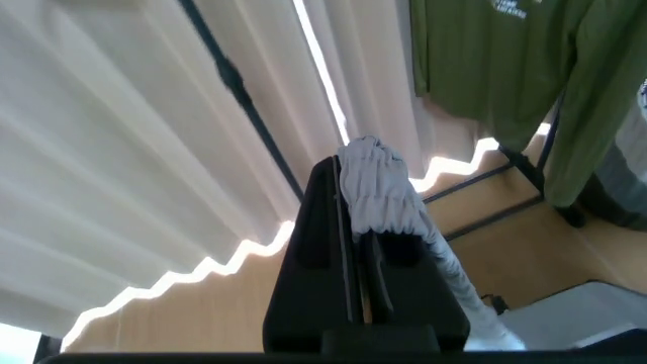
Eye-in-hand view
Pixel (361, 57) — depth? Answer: The depth is 0.854 metres.
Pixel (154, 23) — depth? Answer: The depth is 0.660 metres.
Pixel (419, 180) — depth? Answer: The depth is 1.266 metres.
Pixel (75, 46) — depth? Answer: The depth is 0.656 metres.
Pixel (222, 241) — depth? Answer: The depth is 1.298 metres.
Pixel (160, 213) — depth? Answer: The depth is 1.085 metres.
